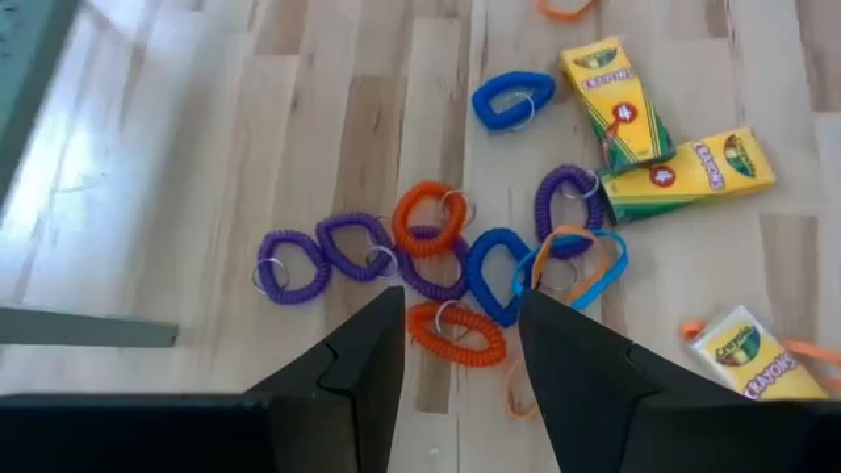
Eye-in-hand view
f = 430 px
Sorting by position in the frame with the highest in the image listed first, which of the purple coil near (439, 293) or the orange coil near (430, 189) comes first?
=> the orange coil
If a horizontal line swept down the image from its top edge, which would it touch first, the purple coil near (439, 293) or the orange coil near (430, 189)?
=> the orange coil
